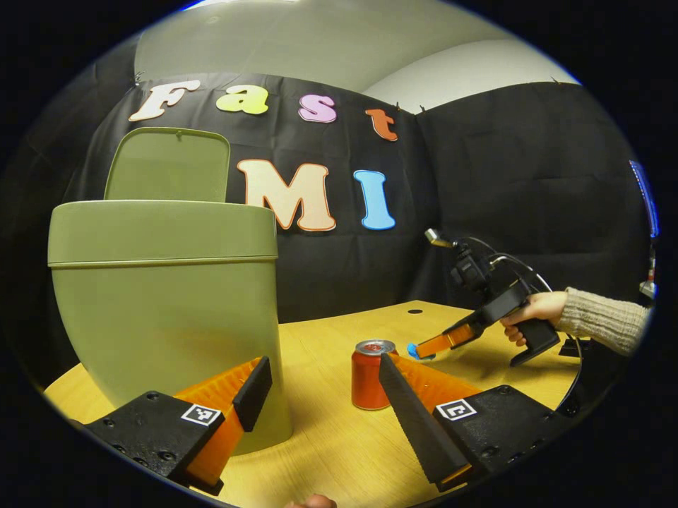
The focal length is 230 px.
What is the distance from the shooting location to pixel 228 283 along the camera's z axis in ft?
0.43

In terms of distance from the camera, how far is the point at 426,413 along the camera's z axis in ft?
0.21

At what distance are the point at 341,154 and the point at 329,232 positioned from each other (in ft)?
1.25

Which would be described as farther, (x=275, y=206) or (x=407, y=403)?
(x=275, y=206)

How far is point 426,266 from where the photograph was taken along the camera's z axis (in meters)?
1.00

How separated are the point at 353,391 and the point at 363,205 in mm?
758

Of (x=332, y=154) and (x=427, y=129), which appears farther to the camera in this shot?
(x=427, y=129)

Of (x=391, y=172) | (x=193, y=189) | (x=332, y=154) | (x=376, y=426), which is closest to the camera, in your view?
(x=376, y=426)

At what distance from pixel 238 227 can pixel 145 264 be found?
6.7 centimetres

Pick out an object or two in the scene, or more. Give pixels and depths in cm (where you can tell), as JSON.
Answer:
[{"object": "green garbage bin", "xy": [164, 303], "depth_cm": 10.5}, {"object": "paper", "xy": [413, 350]}, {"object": "red pop can", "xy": [371, 375], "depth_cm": 21.5}]

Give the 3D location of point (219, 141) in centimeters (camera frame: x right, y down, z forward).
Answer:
(-17.6, -19.7, 26.9)

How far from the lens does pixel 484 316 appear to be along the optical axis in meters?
0.23

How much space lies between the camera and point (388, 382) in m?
0.11

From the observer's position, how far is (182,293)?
113mm

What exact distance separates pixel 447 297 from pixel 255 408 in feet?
3.23

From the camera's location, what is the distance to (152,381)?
3.67 inches

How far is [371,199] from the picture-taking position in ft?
2.91

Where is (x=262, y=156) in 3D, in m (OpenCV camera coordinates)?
(-0.260, -0.391, 0.689)
